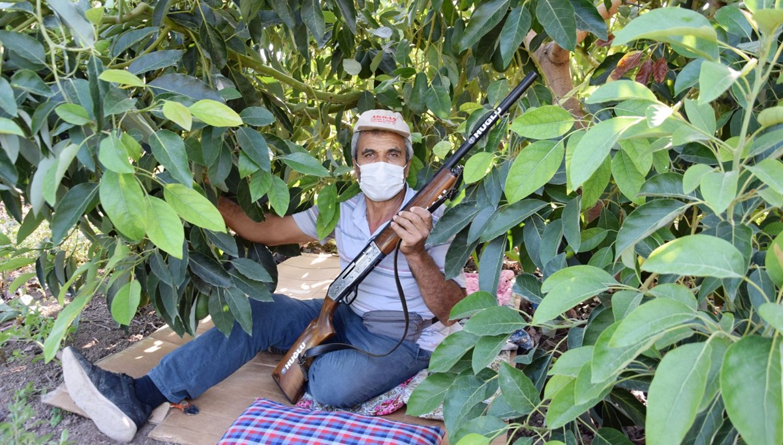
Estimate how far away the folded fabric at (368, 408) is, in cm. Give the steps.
Edge pixels: (296, 403), (409, 385)
Real size ≈ 38.3 cm
Size in the image = √((409 - 296)² + (403 - 385)²) = 114 px
Focal length ≈ 610 px
Depth = focal length × real size / size in the image = 610 × 38.3 / 114 = 204.9 cm
